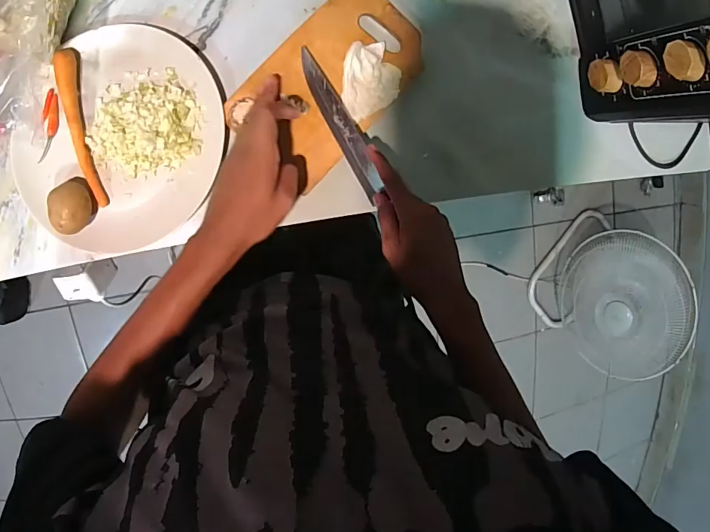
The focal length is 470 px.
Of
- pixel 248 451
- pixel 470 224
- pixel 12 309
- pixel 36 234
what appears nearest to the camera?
pixel 248 451

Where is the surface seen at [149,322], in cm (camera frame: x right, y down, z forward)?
(-19.1, 5.3, 39.9)

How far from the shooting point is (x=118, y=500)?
0.646ft

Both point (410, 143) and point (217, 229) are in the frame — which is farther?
point (410, 143)

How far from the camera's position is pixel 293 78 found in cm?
46.8

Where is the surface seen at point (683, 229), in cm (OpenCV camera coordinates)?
(146.8, -16.5, 167.9)

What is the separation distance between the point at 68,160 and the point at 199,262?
0.707 feet

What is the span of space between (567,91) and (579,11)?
115 mm

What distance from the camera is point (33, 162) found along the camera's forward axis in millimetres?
420

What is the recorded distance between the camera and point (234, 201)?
41.8cm

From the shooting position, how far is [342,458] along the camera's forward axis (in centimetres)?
23.2

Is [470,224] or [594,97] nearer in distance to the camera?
[594,97]

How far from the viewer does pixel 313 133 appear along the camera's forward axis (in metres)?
0.487

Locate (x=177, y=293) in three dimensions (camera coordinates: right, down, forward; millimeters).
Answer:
(-162, 25, 405)

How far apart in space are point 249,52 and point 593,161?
466 millimetres

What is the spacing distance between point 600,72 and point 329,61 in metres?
0.323

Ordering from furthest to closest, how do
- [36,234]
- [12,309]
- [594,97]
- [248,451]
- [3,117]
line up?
[12,309] → [594,97] → [36,234] → [3,117] → [248,451]

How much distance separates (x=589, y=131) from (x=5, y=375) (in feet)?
6.250

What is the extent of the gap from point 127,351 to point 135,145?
215 millimetres

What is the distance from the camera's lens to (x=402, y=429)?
25.4 centimetres

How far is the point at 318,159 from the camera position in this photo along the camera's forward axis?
1.612 feet

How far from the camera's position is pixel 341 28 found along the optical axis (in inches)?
18.39

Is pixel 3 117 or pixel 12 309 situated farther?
pixel 12 309
